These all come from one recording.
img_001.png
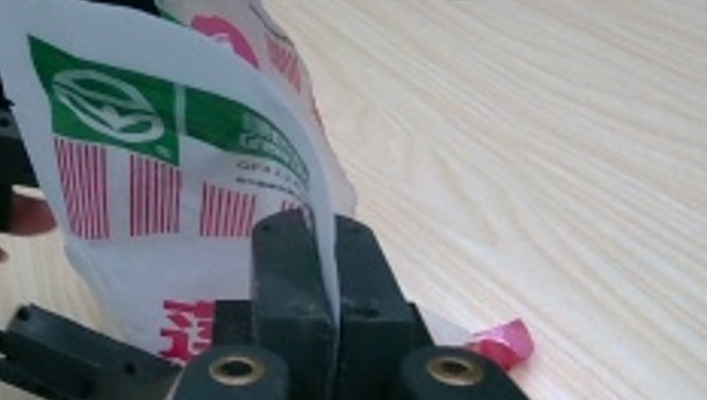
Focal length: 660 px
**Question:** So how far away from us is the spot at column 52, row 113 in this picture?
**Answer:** 0.098 metres.

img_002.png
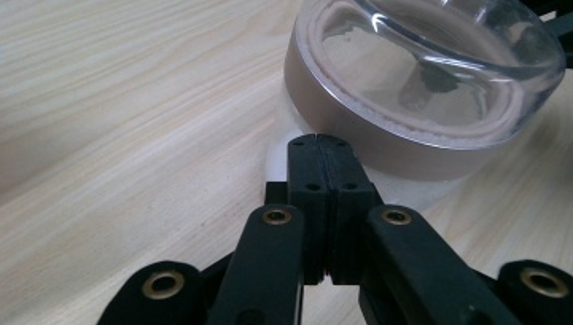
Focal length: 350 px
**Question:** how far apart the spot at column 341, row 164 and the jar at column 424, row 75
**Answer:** 0.034 metres.

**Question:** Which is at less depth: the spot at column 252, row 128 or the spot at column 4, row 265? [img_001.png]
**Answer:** The spot at column 252, row 128.

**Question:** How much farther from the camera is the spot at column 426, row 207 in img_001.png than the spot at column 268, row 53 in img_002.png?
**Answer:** 0.077 metres.

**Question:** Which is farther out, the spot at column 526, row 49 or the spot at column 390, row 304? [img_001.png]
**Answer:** The spot at column 526, row 49.

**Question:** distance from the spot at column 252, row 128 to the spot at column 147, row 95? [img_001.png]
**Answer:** 0.016 metres.

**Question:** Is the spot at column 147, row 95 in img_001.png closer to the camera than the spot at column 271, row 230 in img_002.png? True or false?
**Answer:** False.

